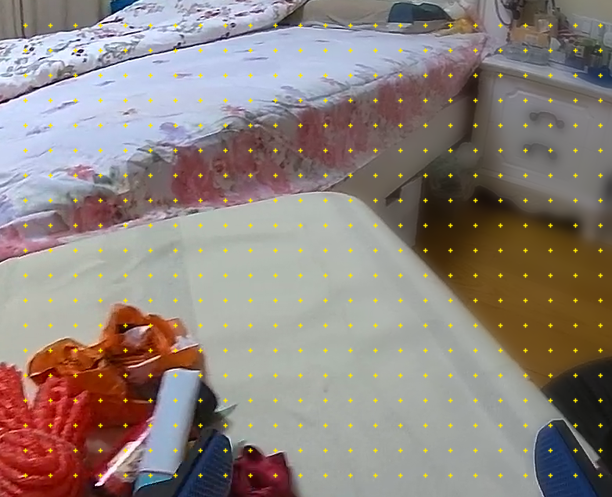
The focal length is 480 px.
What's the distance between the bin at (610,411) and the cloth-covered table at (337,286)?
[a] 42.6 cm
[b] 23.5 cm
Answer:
b
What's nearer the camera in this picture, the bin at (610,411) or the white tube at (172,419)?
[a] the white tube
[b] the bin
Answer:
a
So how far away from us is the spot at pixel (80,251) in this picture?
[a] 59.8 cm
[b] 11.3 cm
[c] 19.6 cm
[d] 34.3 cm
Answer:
d
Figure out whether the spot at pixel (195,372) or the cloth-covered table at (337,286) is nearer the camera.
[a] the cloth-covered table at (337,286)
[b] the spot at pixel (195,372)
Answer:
b
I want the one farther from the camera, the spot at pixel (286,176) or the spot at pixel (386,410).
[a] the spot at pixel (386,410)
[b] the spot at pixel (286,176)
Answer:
b
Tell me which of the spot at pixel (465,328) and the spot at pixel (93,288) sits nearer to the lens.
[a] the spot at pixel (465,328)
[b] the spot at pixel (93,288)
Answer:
a
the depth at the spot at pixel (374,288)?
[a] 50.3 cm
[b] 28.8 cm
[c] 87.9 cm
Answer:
b
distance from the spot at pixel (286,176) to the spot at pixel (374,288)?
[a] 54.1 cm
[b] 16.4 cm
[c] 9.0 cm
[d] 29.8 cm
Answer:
a
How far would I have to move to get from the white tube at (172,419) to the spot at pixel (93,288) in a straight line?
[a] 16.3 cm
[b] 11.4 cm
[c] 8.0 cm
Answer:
a
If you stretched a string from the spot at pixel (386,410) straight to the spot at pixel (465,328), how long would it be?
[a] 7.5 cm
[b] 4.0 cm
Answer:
a
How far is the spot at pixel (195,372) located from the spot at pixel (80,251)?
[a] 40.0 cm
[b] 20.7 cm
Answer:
b
